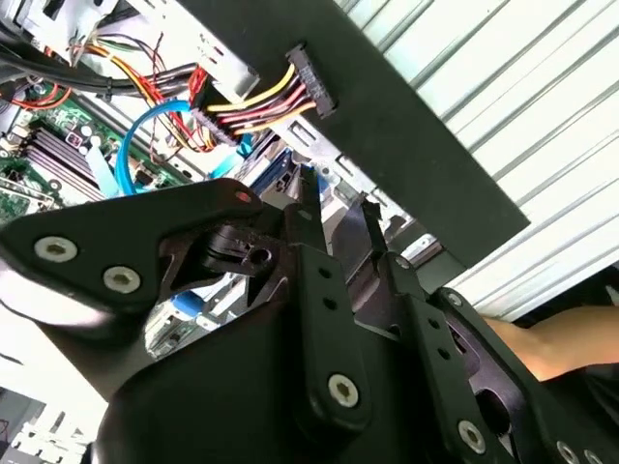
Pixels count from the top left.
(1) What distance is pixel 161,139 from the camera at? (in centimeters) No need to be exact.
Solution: About 32 cm.
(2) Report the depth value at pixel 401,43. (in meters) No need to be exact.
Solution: About 0.29 m.
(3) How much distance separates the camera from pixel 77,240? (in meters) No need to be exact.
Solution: About 0.07 m.
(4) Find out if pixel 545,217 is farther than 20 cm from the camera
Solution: Yes.
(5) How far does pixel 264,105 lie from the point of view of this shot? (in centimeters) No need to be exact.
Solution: About 14 cm.
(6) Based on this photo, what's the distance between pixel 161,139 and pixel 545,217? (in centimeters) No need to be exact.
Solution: About 37 cm.
